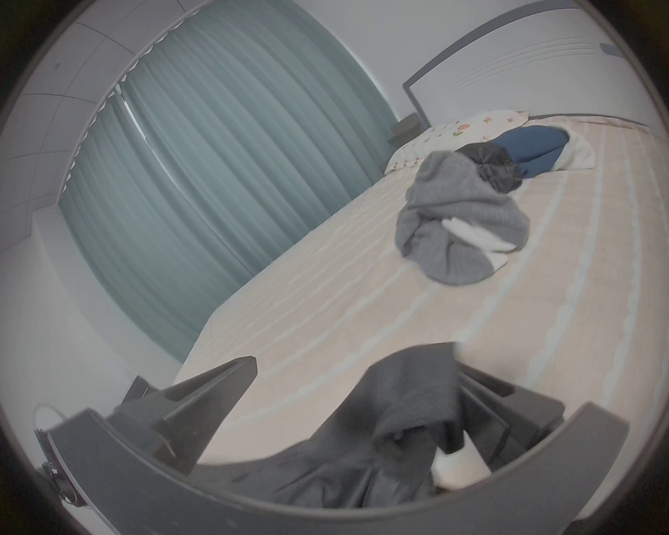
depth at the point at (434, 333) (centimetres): 17.8
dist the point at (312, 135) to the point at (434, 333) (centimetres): 142.1
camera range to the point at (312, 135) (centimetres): 111.9
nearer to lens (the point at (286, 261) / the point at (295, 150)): point at (286, 261)
